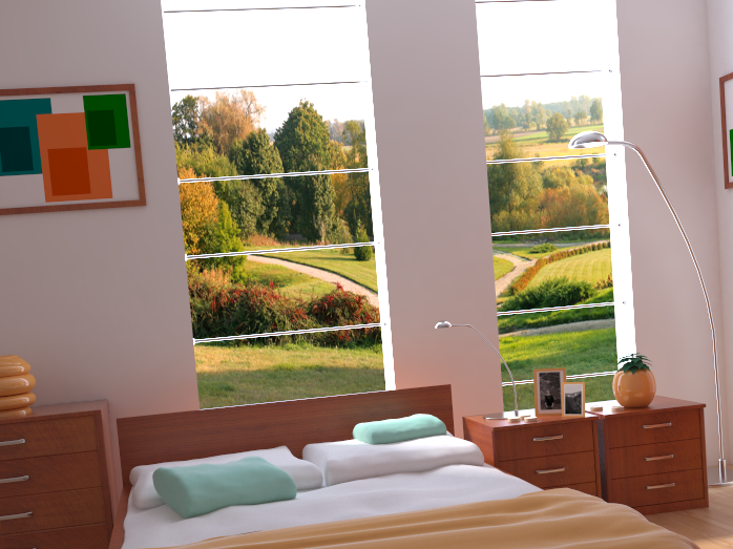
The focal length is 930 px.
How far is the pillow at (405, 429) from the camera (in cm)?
377.6
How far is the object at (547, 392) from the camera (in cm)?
380.3
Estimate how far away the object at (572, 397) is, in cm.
371.0
